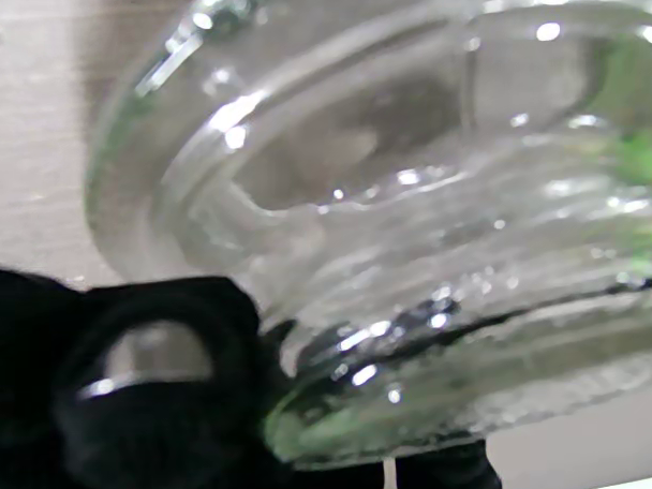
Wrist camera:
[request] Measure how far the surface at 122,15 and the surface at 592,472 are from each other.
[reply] Approx. 41.8 cm.
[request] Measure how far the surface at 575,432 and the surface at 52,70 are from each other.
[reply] Approx. 32.7 cm.
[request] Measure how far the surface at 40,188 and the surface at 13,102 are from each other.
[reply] Approx. 2.2 cm.
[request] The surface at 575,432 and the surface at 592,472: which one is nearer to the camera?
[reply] The surface at 575,432.
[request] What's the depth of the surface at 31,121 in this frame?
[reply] Approx. 11.3 cm.
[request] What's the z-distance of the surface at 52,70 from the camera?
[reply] Approx. 10.6 cm.
